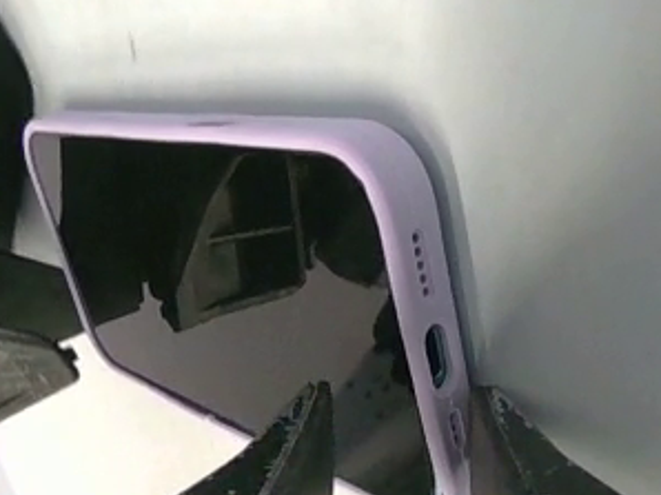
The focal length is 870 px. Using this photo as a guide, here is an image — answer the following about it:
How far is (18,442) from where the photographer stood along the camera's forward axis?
46.8 cm

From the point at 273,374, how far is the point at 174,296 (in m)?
0.037

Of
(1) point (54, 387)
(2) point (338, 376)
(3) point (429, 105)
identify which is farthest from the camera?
(1) point (54, 387)

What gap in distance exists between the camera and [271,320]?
0.170 metres

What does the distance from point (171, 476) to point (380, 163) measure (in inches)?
7.66

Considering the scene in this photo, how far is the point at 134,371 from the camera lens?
0.245 metres

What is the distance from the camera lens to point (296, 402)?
0.133 meters

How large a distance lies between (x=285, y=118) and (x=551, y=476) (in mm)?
82

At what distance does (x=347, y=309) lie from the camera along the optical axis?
0.147m

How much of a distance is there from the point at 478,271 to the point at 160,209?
80mm

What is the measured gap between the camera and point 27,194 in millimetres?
298

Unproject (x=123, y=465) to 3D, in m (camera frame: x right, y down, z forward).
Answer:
(-0.078, 0.083, 0.333)

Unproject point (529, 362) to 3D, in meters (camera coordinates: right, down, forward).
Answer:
(0.032, 0.018, 0.136)

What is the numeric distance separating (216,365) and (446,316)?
0.258ft

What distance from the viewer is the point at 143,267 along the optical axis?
210 mm

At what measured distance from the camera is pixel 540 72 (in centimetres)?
11.5

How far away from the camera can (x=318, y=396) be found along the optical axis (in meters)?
0.136

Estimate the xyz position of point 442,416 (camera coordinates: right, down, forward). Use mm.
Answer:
(18, 28, 140)

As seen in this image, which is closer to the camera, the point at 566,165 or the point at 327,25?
the point at 566,165

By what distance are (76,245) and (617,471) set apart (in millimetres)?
160

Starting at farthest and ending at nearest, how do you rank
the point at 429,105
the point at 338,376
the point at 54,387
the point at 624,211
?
1. the point at 54,387
2. the point at 338,376
3. the point at 429,105
4. the point at 624,211

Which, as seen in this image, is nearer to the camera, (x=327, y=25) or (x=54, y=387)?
(x=327, y=25)

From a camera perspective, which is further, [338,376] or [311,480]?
[338,376]
